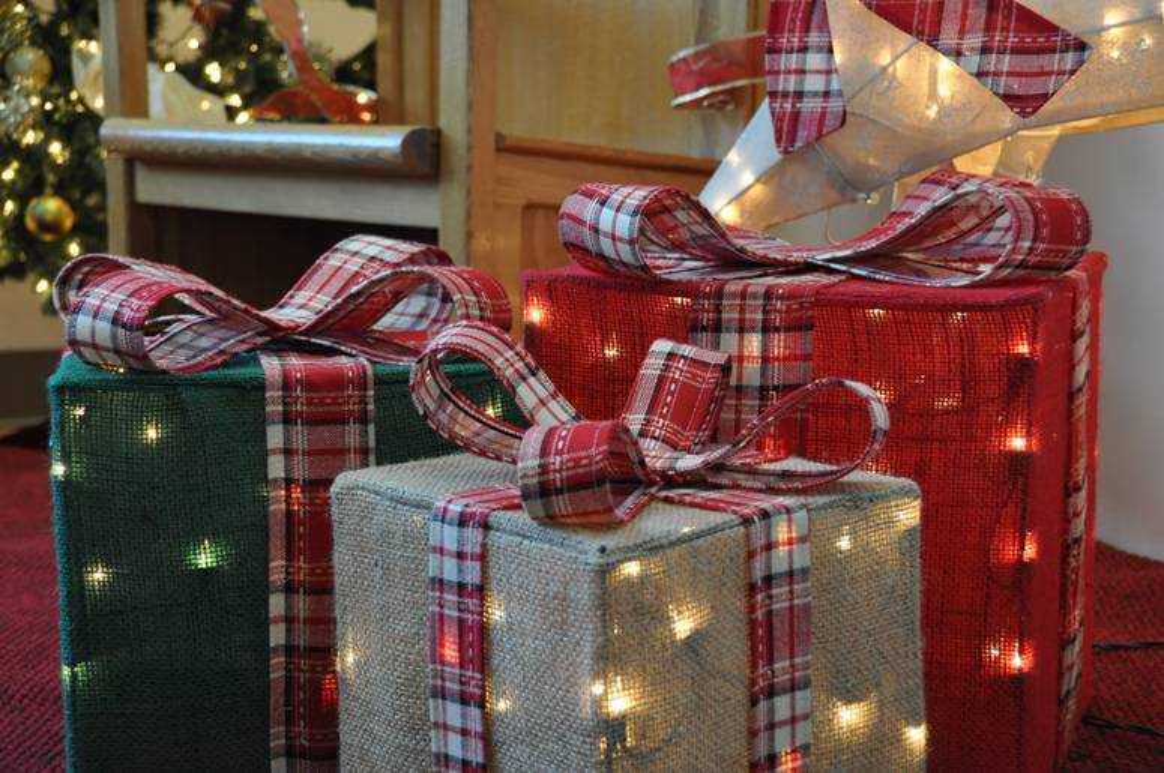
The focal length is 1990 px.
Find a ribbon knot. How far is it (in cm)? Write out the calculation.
Location: (624, 445)
Endpoints: (416, 404), (871, 454)
Size in the image = √((871 - 416)² + (454 - 404)²) = 458 px
Actual size ≈ 20.0 cm
Distance = focal length · actual size / size in the image = 1990 · 20.0 / 458 = 86.9 cm
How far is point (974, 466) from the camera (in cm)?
93.9
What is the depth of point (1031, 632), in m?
0.947
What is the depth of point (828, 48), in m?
1.140
